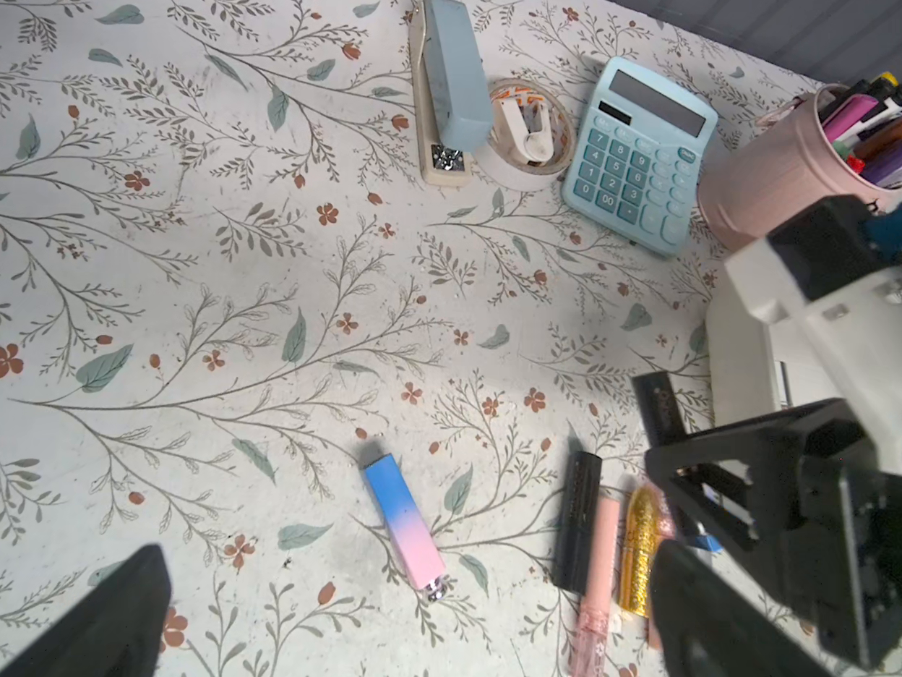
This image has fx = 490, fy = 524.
Project the fingertip-to-gloss tube @ (408, 530) vector onto the approach axis: how long is it? In cm, please. Answer in JSON.
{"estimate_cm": 12.8}
How far left or right of the fingertips is the pink pen cup @ (784, 171)? In cm, please. Answer in JSON. Positive means right.
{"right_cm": 30.5}
How far is the gloss tube @ (408, 530) displaced sideways from the gripper fingers? In cm, please. Answer in JSON. Count right as positive.
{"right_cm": 0.2}
What distance separates the pink pen cup @ (784, 171) from the camera? In cm, please. Answer in JSON.
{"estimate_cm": 39.1}
